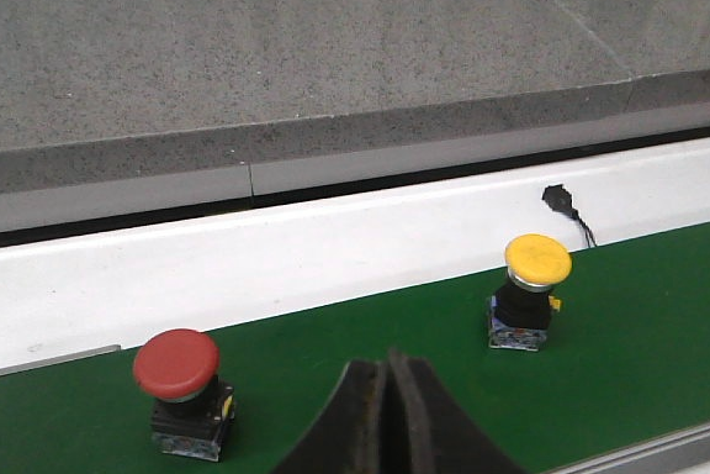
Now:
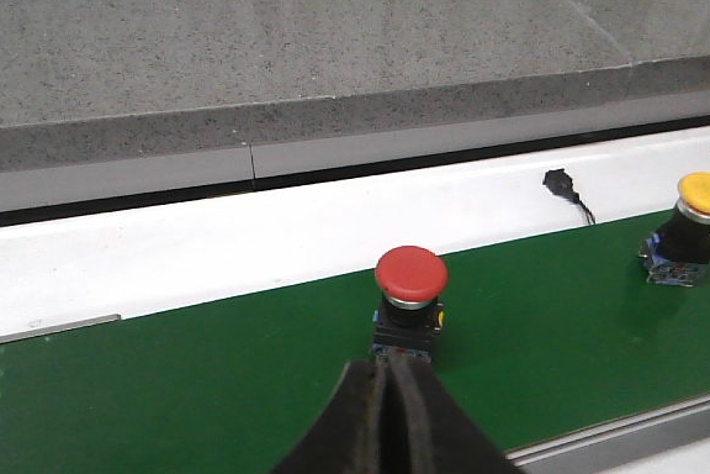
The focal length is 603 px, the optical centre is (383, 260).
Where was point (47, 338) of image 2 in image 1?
[48, 370]
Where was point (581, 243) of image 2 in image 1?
[579, 266]
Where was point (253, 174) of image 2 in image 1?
[251, 192]
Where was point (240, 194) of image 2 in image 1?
[240, 211]
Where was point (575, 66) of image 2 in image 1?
[574, 81]
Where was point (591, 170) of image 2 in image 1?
[590, 185]
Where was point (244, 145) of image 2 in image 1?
[243, 164]
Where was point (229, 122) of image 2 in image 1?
[228, 142]
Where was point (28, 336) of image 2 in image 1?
[29, 368]
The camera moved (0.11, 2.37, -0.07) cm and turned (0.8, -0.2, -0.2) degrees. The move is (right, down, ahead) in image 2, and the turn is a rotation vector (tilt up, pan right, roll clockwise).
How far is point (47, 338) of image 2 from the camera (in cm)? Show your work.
Match in image 1: (48, 370)
Lens distortion: small
Corrected for the turn = (48, 370) rotated by (-0.8, 0.2, 0.2) degrees = (49, 377)
Disparity in y = 377 − 338 = 39 px
Pixels from centre = 377 − 260 = 117 px
Depth = (focal length × move down − pixels from centre × move ahead) / disparity = (603 × 2.37 − 117 × (-0.07)) / 39 = (1429.11 − (-8.19)) / 39 = 1437.3 / 39 = 36.9 cm
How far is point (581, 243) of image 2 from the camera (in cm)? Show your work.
Match in image 1: (579, 266)
Lens distortion: small
Corrected for the turn = (579, 266) rotated by (-0.8, 0.2, 0.2) degrees = (581, 275)
Disparity in y = 275 − 243 = 32 px
Pixels from centre = 275 − 260 = 15 px
Depth = (focal length × move down − pixels from centre × move ahead) / disparity = (603 × 2.37 − 15 × (-0.07)) / 32 = (1429.11 − (-1.05)) / 32 = 1430.16 / 32 = 44.7 cm
